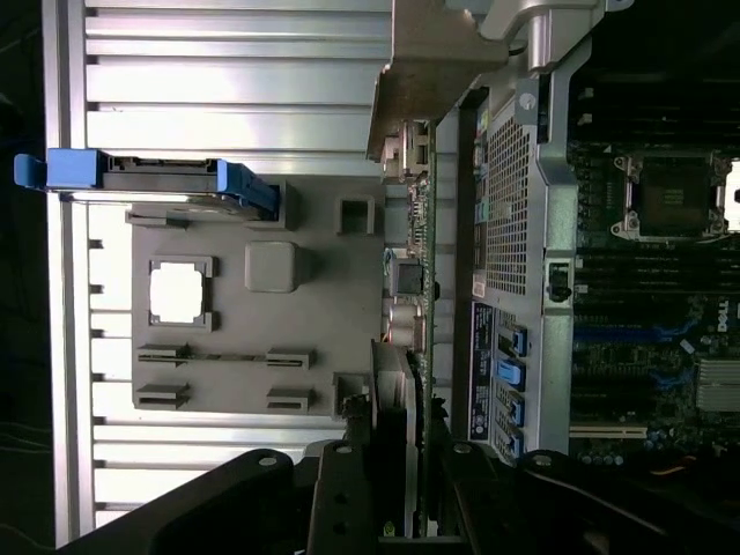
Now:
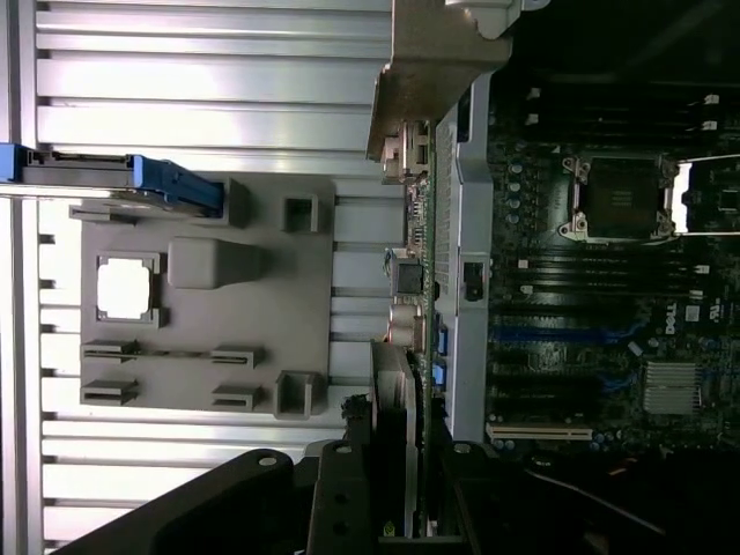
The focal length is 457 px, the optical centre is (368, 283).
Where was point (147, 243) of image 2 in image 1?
[199, 247]
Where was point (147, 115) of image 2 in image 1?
[196, 118]
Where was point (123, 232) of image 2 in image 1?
[174, 237]
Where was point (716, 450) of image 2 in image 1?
out of view
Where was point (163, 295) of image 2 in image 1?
[215, 299]
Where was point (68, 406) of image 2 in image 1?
[118, 411]
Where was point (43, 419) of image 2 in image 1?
[94, 423]
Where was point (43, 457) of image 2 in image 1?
[94, 461]
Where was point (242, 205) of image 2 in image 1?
[293, 207]
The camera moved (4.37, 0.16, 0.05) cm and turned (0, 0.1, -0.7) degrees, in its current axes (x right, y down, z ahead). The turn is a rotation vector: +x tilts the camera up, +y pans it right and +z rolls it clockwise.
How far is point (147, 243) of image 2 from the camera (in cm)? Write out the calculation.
In image 1: (199, 247)
Lens distortion: small
With the camera's turn undone = (199, 247) rotated by (0, -0.1, 0.7) degrees = (199, 245)
Parallax in x = 199 - 147 = 52 px
Pixels from centre = 199 - 368 = -169 px
Depth = (focal length · move right - pixels from centre · move ahead) / parallax = (457 · 4.37 - (-169) · 0.05) / 52 = (1997.09 - (-8.45)) / 52 = 2005.54 / 52 = 38.6 cm
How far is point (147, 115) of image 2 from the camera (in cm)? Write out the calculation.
In image 1: (196, 118)
Lens distortion: small
With the camera's turn undone = (196, 118) rotated by (0, -0.1, 0.7) degrees = (197, 116)
Parallax in x = 197 - 147 = 50 px
Pixels from centre = 197 - 368 = -171 px
Depth = (focal length · move right - pixels from centre · move ahead) / parallax = (457 · 4.37 - (-171) · 0.05) / 50 = (1997.09 - (-8.55)) / 50 = 2005.64 / 50 = 40.1 cm
